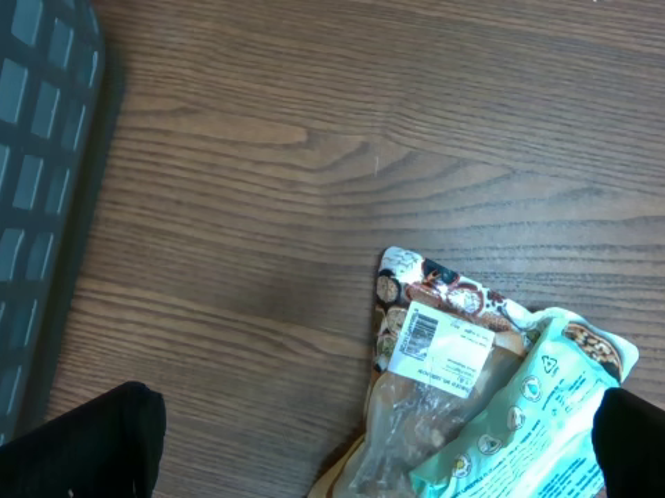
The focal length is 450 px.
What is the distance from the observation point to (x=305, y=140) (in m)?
0.29

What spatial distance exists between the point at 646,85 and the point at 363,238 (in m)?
0.20

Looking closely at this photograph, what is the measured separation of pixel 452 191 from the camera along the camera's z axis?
0.27 meters

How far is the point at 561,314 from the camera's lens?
0.793 feet

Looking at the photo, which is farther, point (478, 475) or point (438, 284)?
point (438, 284)

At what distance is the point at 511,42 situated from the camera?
276 millimetres

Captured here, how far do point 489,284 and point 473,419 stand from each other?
0.265ft

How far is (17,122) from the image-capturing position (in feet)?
0.70

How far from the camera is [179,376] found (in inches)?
11.42

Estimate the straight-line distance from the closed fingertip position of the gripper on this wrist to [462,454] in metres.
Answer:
0.15

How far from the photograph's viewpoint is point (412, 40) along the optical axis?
0.935ft

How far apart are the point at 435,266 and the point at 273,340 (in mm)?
110

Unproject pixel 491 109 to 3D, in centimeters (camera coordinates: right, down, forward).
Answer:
(10.0, -8.8, 27.5)

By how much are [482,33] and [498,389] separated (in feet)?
0.72

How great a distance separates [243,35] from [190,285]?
16.7 centimetres

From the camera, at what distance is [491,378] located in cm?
23.5

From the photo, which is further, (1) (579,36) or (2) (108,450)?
(1) (579,36)

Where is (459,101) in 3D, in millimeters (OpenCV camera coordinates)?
(80, -93, 278)

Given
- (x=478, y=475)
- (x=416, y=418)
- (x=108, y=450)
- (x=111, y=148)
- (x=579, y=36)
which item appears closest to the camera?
(x=108, y=450)

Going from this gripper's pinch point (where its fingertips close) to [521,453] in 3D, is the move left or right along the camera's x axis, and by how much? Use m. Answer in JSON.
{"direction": "right", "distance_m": 0.085}

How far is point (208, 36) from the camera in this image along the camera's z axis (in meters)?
0.30

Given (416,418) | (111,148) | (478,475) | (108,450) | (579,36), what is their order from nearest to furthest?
(108,450), (478,475), (416,418), (579,36), (111,148)

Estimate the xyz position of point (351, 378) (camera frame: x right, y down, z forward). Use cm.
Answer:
(1.2, 7.9, 27.5)

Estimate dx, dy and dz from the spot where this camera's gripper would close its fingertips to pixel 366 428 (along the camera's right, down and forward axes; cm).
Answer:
(1.1, 6.3, 14.6)

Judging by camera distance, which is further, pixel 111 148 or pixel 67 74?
pixel 111 148

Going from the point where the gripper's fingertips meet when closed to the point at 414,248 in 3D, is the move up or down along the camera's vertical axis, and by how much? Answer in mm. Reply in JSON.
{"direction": "up", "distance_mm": 35}

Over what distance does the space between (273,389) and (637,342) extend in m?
0.22
